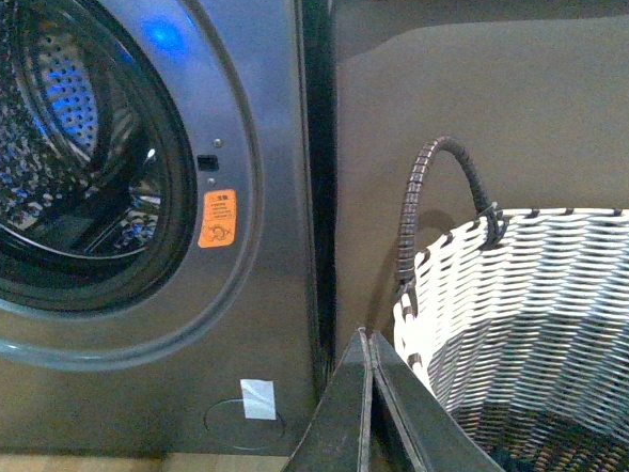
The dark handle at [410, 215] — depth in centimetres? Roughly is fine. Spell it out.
twenty-six centimetres
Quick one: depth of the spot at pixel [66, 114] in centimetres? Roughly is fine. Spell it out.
eighty-two centimetres
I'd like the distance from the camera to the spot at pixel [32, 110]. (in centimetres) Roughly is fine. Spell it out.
seventy-eight centimetres
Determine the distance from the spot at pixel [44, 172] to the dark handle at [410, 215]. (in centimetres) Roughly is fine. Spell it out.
eighty centimetres
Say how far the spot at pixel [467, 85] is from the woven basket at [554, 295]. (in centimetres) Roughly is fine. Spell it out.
twenty-two centimetres
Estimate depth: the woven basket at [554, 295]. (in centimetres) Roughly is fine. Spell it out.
forty-one centimetres
